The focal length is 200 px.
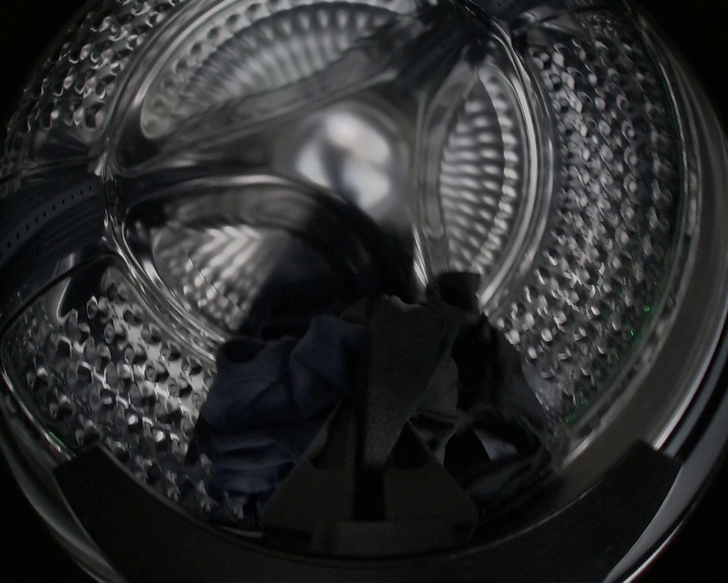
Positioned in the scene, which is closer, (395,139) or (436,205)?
(395,139)

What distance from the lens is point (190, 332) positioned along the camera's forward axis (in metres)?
0.169

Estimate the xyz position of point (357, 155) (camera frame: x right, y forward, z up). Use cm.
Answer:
(-0.5, 12.7, 9.9)

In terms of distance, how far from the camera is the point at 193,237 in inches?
5.75

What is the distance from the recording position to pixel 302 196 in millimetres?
143

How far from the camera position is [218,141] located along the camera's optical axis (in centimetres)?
10.7

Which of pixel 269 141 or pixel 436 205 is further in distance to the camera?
pixel 436 205

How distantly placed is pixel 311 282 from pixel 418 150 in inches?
5.89

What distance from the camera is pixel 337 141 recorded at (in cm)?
12.0

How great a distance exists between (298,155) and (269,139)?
0.084 ft

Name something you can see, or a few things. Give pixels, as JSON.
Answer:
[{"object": "dimpled steel drum", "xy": [606, 227]}]

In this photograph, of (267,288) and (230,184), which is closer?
(230,184)

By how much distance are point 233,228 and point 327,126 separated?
11.5 cm

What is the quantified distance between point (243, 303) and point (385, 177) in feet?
0.617

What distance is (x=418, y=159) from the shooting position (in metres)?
0.133

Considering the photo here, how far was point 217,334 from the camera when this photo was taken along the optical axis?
0.188 m

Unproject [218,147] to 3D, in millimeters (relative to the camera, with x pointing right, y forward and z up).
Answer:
(-112, 109, 112)

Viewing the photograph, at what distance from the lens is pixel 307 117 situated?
0.352 ft
